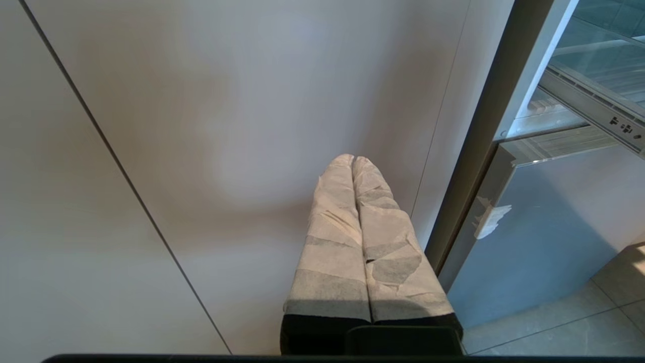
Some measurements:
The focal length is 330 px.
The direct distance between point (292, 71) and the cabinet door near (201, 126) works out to 5.1in.
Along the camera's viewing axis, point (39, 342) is 23.7in out.
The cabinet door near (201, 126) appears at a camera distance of 15.7in.
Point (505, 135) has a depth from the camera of 21.8in.
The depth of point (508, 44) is 18.4in.
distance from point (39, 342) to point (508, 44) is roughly 36.9in
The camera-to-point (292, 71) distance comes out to 15.1in.
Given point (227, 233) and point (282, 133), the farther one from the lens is point (227, 233).
